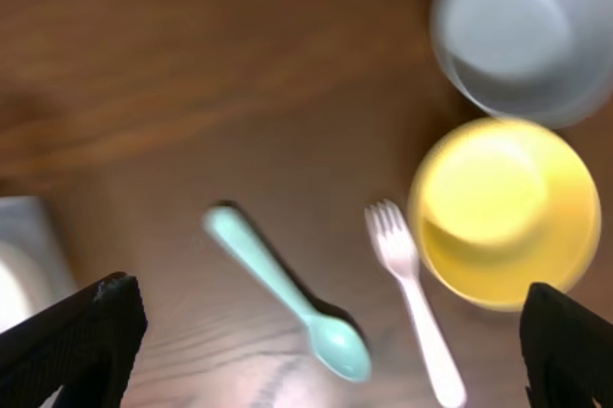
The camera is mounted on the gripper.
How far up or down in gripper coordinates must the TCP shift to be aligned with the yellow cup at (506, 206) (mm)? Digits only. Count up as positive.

-111

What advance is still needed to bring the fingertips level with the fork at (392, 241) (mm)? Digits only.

211

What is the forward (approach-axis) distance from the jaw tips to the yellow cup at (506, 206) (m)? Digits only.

0.220

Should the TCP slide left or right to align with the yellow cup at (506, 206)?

right

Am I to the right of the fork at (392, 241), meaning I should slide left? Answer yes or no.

no

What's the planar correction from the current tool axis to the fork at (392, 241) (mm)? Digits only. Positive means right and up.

48, -135

